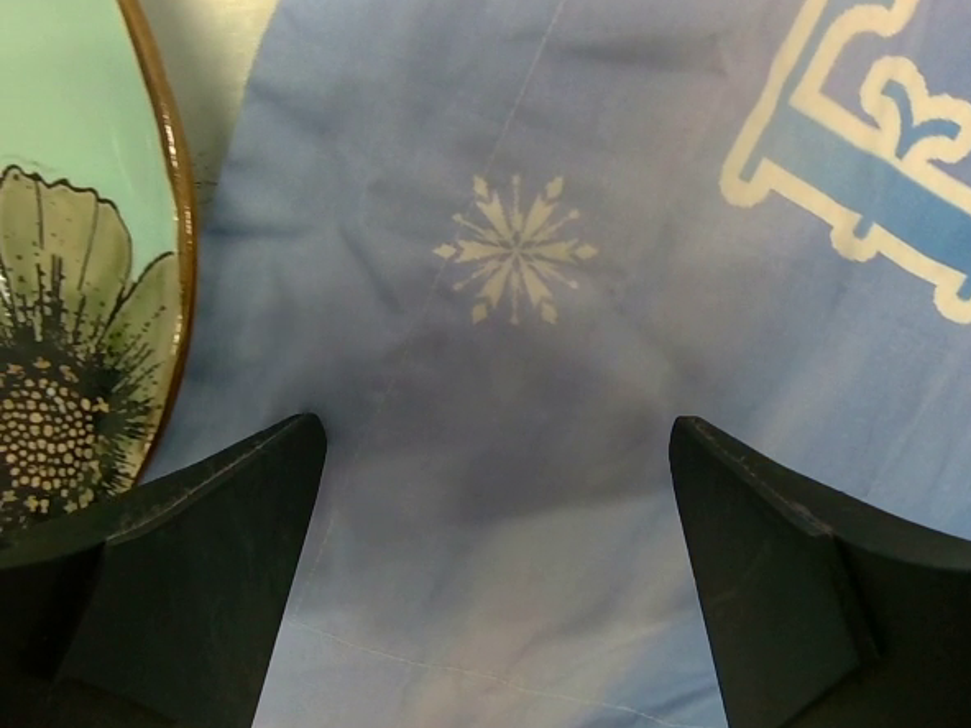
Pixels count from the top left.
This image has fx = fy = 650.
Q1. If the camera turned toward the plate at pixel [96, 188] and badly overshot, from which edge of the view would the plate at pixel [96, 188] leave, right or left?
A1. Right

Q2. If the photo were rotated a quarter turn clockwise, would the plate at pixel [96, 188] end up nearer the top or bottom?
A2. Top

